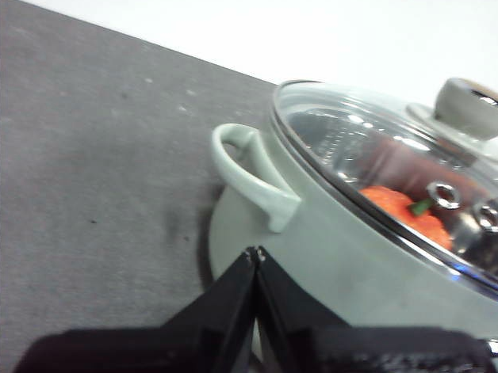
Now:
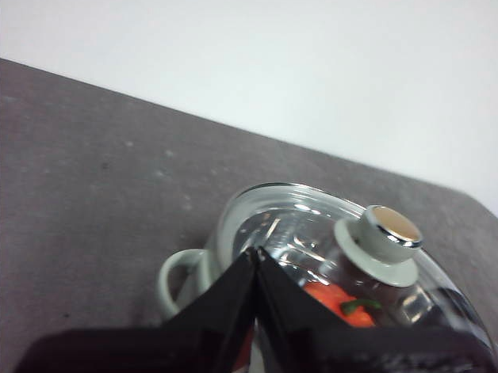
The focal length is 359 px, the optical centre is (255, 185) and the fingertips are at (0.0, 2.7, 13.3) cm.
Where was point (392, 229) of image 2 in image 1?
[486, 92]
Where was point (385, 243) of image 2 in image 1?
[480, 106]
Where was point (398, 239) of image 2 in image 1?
[495, 101]
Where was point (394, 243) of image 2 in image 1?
[491, 106]
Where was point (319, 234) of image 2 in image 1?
[373, 147]
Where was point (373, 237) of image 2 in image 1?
[462, 103]
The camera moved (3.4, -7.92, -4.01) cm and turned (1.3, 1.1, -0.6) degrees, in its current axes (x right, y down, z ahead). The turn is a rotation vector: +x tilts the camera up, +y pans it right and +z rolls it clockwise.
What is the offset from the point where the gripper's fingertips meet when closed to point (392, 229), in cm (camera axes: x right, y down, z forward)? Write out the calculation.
Same point in image 1: (486, 92)
Lens distortion: small
Without the rotation = (486, 92) rotated by (-1.3, -1.1, 0.6) degrees = (476, 104)
Disparity in y = 104 - 229 = -125 px
Pixels from centre = 104 - 185 = -81 px
Depth = (focal length * move down - pixels from centre * move ahead) / disparity = (359 * (-7.92) - (-81) * (-4.01)) / (-125) = (-2843.28 - 324.81) / (-125) = -3168.09 / (-125) = 25.3 cm
Right of the camera = (x - centre x) * depth / focal length = (392 - 255) * 25.3 / 359 = 9.7 cm
Down from the camera = (y - centre y) * depth / focal length = (229 - 185) * 25.3 / 359 = 3.1 cm
From the fingertips = (right, down, depth) - fingertips = (9.7, 3.1, 25.3) - (0.0, 2.7, 13.3) = (9.7, 0.4, 12.0) cm
Is that point where the fingertips would close? no
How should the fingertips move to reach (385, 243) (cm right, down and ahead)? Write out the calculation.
Same point in image 1: (480, 106)
Lens distortion: small
Without the rotation = (480, 106) rotated by (-1.3, -1.1, 0.6) degrees = (470, 118)
Disparity in y = 118 - 243 = -125 px
Pixels from centre = 118 - 185 = -67 px
Depth = (focal length * move down - pixels from centre * move ahead) / disparity = (359 * (-7.92) - (-67) * (-4.01)) / (-125) = (-2843.28 - 268.67) / (-125) = -3111.95 / (-125) = 24.9 cm
Right of the camera = (x - centre x) * depth / focal length = (385 - 255) * 24.9 / 359 = 9.0 cm
Down from the camera = (y - centre y) * depth / focal length = (243 - 185) * 24.9 / 359 = 4.0 cm
From the fingertips = (right, down, depth) - fingertips = (9.0, 4.0, 24.9) - (0.0, 2.7, 13.3) = (9.0, 1.3, 11.6) cm
Is that point where the fingertips would close? no
